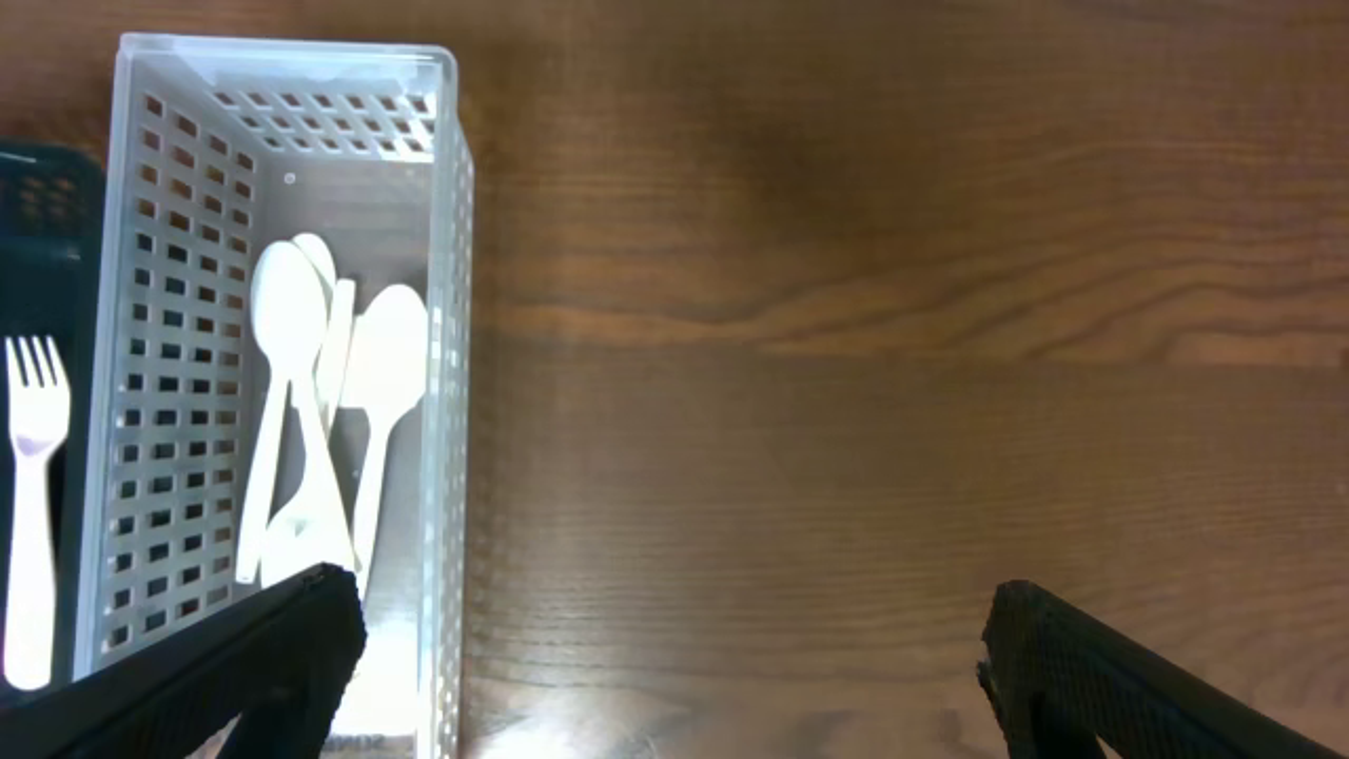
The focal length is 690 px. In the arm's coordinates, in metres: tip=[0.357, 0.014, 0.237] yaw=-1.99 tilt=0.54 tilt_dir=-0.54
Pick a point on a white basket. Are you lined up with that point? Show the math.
White basket: at (283, 138)
Going straight down, the gripper lands at: (633, 498)
Offset right in the image ≈ -0.168 m
Offset up in the image ≈ 0.168 m
Image right, in the arm's axes = (cos(yaw), sin(yaw)) = (cos(-1.99), sin(-1.99)) = (-0.407, -0.913)
Image up, in the arm's axes = (-sin(yaw), cos(yaw)) = (0.913, -0.407)
Move = offset right * image right + offset up * image up = -0.168 * (-0.407, -0.913) + 0.168 * (0.913, -0.407) = (0.222, 0.085) m
Target = tip + move = (0.357, 0.014) + (0.222, 0.085) = (0.579, 0.099) m
Length of the move = sqrt(0.222^2 + 0.085^2) = 0.238 m
Lined up (within 0.02 m)? 0.238 >= 0.02, so no
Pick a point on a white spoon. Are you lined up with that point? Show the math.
White spoon: at (386, 367)
Going straight down, the gripper lands at: (633, 498)
Offset right in the image ≈ -0.121 m
Offset up in the image ≈ 0.062 m
Image right, in the arm's axes = (cos(yaw), sin(yaw)) = (cos(-1.99), sin(-1.99)) = (-0.407, -0.913)
Image up, in the arm's axes = (-sin(yaw), cos(yaw)) = (0.913, -0.407)
Move = offset right * image right + offset up * image up = -0.121 * (-0.407, -0.913) + 0.062 * (0.913, -0.407) = (0.106, 0.085) m
Target = tip + move = (0.357, 0.014) + (0.106, 0.085) = (0.463, 0.099) m
Length of the move = sqrt(0.106^2 + 0.085^2) = 0.136 m
Lined up (within 0.02 m)? 0.136 >= 0.02, so no
